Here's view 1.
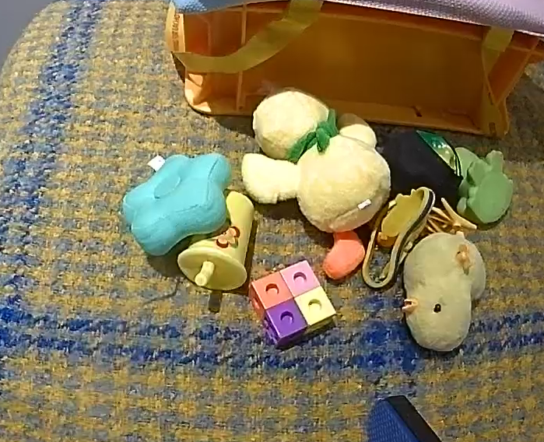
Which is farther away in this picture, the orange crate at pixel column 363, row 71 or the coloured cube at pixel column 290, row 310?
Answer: orange crate
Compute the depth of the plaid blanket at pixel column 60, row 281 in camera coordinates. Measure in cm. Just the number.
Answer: 28.5
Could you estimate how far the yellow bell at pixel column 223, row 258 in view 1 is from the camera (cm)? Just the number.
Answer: 27.2
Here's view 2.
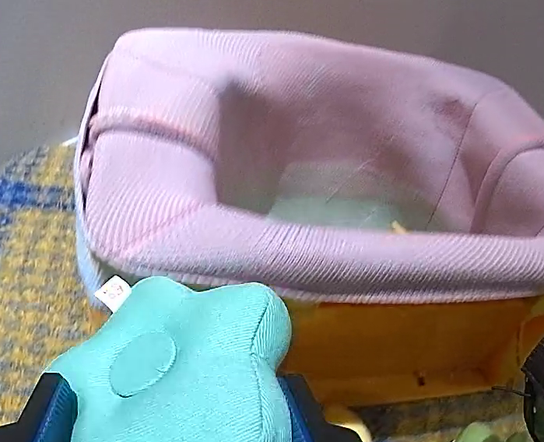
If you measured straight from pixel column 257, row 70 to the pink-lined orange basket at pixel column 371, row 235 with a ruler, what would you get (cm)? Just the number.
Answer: 14.1
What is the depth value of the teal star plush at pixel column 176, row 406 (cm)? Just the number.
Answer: 9.0
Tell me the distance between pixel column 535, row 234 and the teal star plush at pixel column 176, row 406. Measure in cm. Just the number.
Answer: 24.1
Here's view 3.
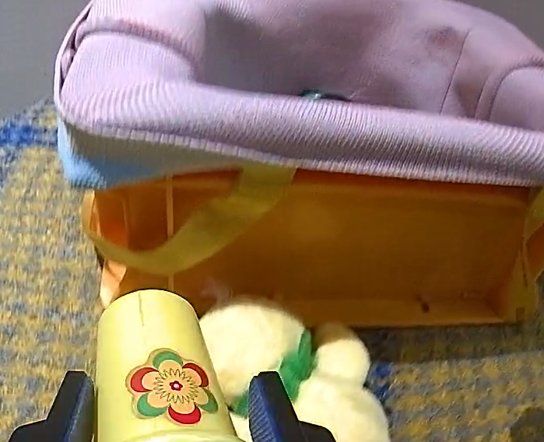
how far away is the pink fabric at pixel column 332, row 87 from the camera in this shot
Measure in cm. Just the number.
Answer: 32.8
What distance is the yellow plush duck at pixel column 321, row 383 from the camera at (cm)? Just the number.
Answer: 19.0
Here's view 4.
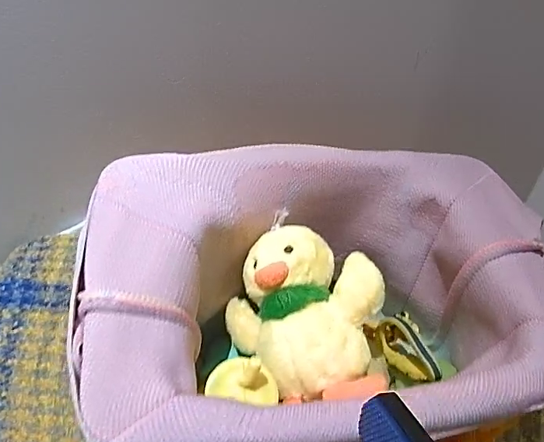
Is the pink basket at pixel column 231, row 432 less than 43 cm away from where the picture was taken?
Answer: Yep
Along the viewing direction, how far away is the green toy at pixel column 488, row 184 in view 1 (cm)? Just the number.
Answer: 32.2
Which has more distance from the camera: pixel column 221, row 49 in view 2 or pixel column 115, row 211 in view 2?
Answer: pixel column 221, row 49 in view 2
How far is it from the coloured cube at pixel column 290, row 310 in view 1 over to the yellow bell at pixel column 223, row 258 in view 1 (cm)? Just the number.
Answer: 4.9
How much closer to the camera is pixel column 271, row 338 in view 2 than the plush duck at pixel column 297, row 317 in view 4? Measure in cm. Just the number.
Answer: 17.5
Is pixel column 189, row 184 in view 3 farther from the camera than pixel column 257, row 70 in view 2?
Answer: Nope
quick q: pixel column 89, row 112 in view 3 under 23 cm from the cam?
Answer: Yep
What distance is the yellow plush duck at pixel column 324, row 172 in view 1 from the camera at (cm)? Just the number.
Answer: 28.6
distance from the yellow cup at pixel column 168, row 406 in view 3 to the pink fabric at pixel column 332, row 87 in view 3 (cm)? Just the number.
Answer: 27.8
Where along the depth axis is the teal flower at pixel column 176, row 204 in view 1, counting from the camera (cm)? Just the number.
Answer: 27.7
